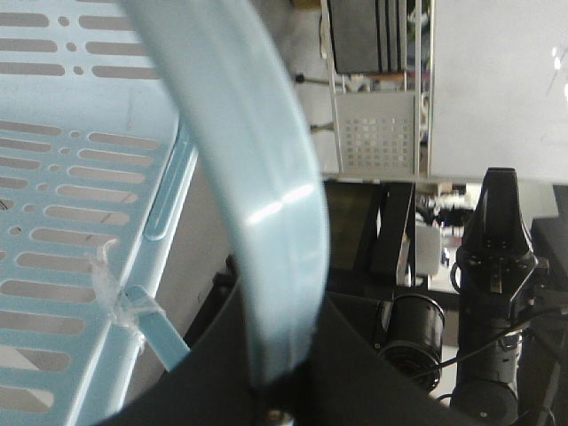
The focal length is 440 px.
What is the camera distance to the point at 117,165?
30.1cm

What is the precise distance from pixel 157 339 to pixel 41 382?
0.05 metres

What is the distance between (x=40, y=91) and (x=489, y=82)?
5.885 ft

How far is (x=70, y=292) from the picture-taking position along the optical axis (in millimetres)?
231

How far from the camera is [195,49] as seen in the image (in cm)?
6.0

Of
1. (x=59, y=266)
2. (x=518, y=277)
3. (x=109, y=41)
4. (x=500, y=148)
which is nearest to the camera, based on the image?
(x=59, y=266)

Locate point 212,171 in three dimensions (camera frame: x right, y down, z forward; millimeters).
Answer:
(-9, -4, 65)

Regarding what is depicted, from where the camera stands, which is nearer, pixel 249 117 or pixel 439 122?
pixel 249 117

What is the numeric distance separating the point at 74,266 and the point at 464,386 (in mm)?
369

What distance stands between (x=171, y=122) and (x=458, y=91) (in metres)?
1.74

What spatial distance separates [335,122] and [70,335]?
194.1 cm

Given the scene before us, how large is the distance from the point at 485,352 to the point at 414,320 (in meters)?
0.07

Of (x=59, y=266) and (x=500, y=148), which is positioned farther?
(x=500, y=148)

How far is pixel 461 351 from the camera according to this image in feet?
1.36

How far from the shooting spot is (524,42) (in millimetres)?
1619

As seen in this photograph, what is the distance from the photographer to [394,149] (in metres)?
2.05

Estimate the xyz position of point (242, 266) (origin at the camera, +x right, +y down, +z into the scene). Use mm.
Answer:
(-5, 12, 75)

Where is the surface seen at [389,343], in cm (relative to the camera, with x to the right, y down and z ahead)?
(10.5, 13.4, 40.1)

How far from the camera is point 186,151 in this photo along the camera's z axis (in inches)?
12.42

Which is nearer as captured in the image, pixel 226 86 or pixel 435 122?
pixel 226 86

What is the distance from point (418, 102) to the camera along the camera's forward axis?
187.2 centimetres

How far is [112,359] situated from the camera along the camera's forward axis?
0.688 feet

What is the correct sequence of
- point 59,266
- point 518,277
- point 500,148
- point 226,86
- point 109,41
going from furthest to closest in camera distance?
point 500,148 > point 518,277 > point 109,41 > point 59,266 > point 226,86
